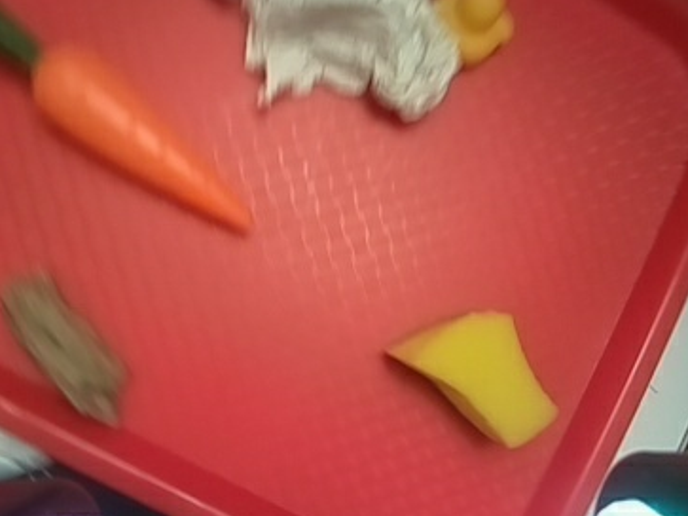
1. What is the depth value of the surface at (116, 165) in inches? Just the number.
9.7
2. In this image, is the sponge over 15 inches away from the camera?
No
3. Please determine how far apart the surface at (90, 463) and the surface at (190, 198) are. Measure in inches. Just the number.
4.3
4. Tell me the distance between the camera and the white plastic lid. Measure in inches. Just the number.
No white plastic lid in this image
